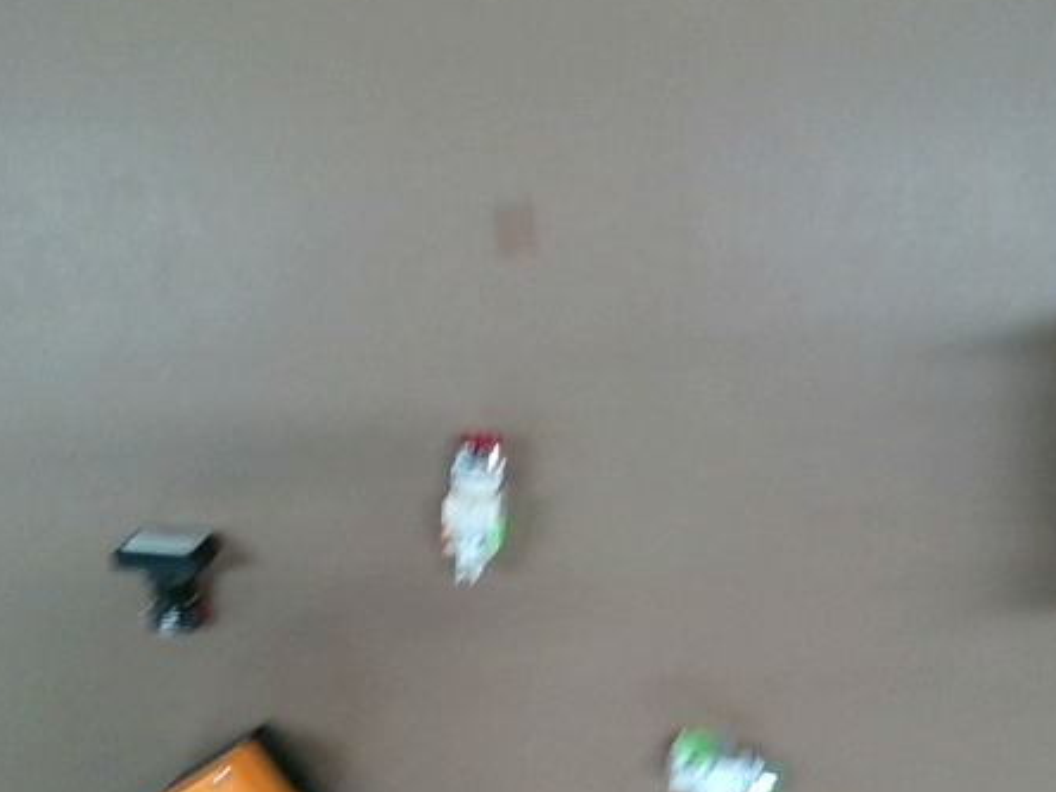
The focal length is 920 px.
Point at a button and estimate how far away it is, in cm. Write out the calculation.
Location: (475, 501)
Edges: (473, 432), (473, 582)
Apparent span = 582 - 432 = 150 px
Actual span: about 8.8 cm
Distance = focal length * actual span / apparent span = 920 * 8.8 / 150 = 54.0 cm
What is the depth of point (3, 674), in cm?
58.7
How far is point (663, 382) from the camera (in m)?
0.538
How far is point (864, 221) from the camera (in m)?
0.516
